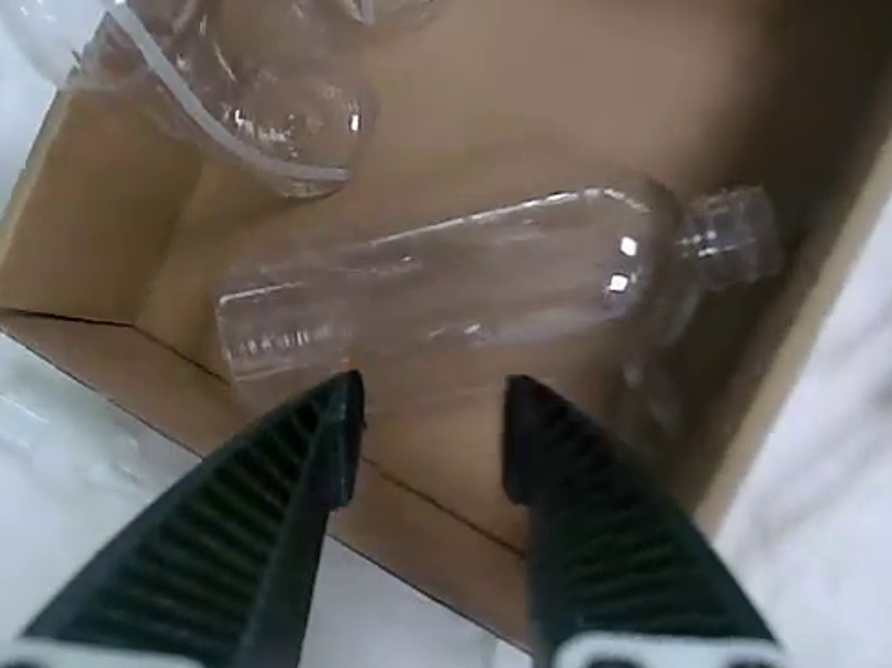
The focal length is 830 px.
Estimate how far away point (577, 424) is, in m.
0.123
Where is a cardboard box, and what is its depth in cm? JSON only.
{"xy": [683, 50], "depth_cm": 19.9}
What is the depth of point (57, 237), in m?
0.194
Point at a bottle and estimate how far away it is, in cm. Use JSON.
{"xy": [547, 287], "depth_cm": 20.1}
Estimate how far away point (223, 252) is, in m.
0.236
